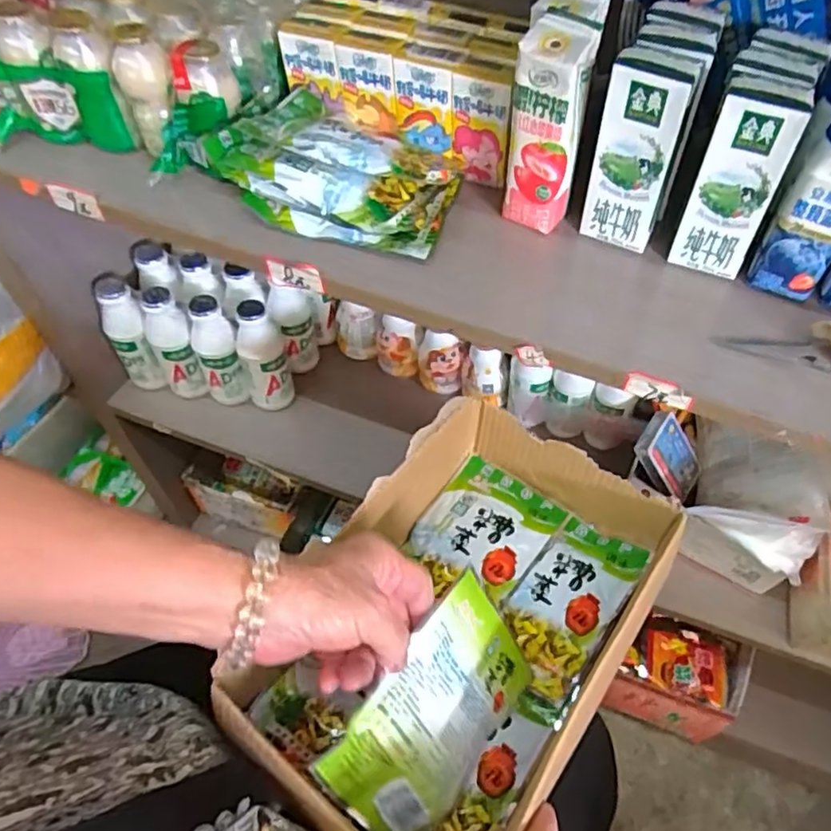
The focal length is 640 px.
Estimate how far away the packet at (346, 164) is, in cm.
48.6
